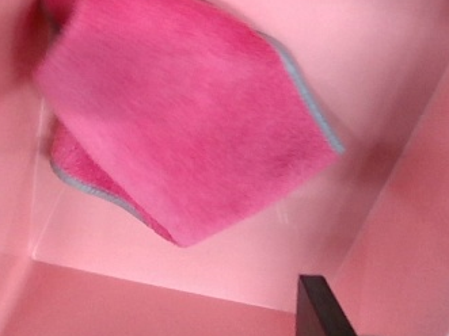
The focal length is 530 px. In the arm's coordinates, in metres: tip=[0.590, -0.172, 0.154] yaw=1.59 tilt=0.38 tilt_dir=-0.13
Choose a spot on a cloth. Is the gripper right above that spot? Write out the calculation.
Cloth: pixel (179, 114)
Where the gripper would land: (172, 95)
Offset right in the picture ≈ 0.004 m
Offset up in the picture ≈ -0.011 m
Picture right, in the arm's axes = (cos(yaw), sin(yaw)) = (cos(1.59), sin(1.59)) = (-0.019, 1.000)
Picture up, in the arm's axes = (-sin(yaw), cos(yaw)) = (-1.000, -0.019)
Move = offset right * picture right + offset up * picture up = 0.004 * (-0.019, 1.000) + (-0.011) * (-1.000, -0.019) = (0.011, 0.004) m
New position = tip + move = (0.590, -0.172) + (0.011, 0.004) = (0.601, -0.168) m
Length of the move = sqrt(0.011^2 + 0.004^2) = 0.012 m
Lined up (within 0.02 m)? 0.012 < 0.02, so yes
